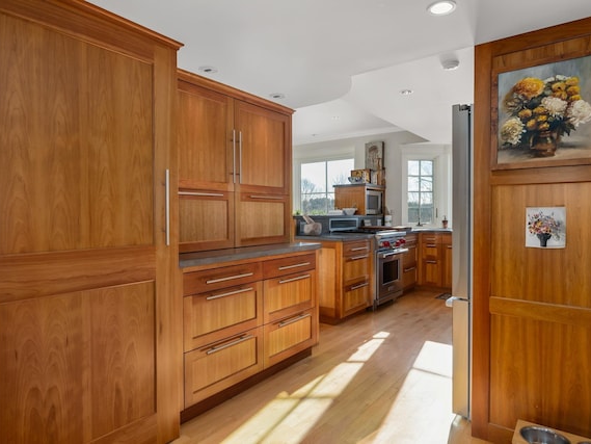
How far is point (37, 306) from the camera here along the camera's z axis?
1.50 meters

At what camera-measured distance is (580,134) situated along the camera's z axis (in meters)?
1.77

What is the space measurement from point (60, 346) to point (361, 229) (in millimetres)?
4433

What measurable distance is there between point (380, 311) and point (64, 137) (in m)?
3.98

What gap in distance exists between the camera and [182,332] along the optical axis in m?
2.08

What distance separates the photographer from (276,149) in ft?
10.9

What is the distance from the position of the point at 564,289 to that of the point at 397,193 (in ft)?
15.6

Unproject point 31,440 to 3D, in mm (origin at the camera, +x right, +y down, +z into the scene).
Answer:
(-1091, 902, 1496)

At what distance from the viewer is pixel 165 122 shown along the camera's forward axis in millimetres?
1947

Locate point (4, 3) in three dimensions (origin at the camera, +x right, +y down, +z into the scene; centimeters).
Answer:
(-112, -84, 139)

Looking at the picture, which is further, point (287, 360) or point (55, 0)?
point (287, 360)

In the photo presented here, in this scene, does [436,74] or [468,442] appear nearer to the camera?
[468,442]

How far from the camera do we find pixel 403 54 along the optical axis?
2.25m

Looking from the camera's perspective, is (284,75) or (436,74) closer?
(284,75)

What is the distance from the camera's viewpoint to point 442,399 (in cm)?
245

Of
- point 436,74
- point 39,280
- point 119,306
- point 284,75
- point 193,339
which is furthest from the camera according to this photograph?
point 436,74

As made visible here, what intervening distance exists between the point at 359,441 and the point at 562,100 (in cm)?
202

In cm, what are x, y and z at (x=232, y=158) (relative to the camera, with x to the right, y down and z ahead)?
(-50, -50, 288)

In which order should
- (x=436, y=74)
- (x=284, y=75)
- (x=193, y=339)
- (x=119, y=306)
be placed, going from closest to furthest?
(x=119, y=306) → (x=193, y=339) → (x=284, y=75) → (x=436, y=74)

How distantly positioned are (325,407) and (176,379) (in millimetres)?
961

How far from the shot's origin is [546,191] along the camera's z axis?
186 cm

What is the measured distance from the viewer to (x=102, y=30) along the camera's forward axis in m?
1.68

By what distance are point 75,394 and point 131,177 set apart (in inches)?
40.3
